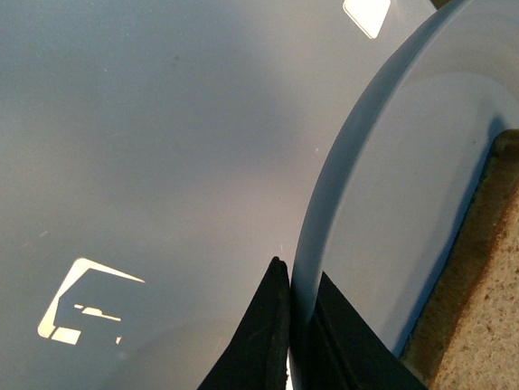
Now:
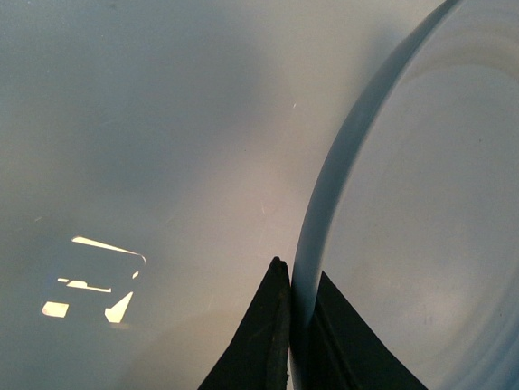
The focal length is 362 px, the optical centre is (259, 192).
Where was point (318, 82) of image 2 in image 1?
hidden
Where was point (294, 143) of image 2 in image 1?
hidden
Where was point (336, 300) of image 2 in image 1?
on the gripper
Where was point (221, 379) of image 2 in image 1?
on the gripper
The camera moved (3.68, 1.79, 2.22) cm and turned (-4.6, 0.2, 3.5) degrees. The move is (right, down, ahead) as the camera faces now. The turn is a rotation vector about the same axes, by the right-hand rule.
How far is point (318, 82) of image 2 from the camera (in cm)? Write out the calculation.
Same point in image 1: hidden, so can't triangulate
Depth ≈ 42.4 cm
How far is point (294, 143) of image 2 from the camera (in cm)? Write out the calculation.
Same point in image 1: hidden, so can't triangulate
Depth ≈ 41.2 cm
